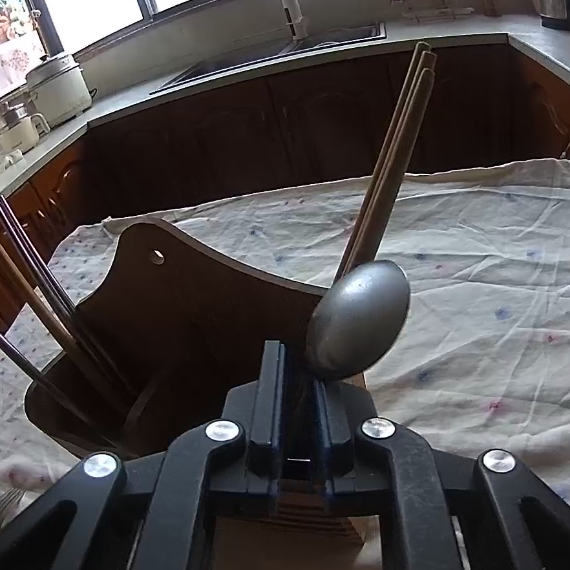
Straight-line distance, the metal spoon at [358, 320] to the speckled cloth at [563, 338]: 23.9 cm.
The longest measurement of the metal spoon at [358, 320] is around 3.7 cm.
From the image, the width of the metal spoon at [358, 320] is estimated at 2.2 cm.
